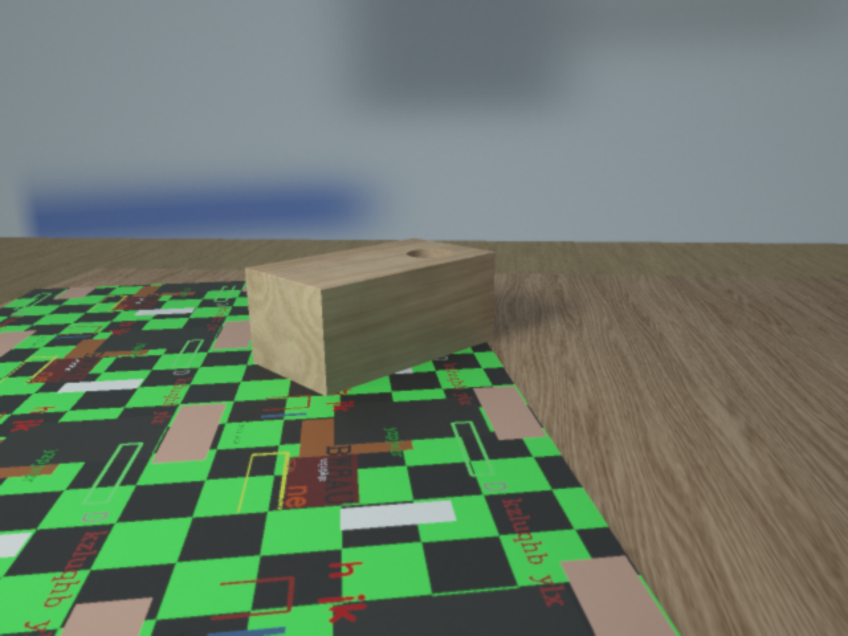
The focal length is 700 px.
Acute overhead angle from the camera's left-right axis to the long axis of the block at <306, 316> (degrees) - 44°
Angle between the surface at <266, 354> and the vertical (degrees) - 0°
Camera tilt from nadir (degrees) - 74°
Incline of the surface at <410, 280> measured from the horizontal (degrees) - 90°
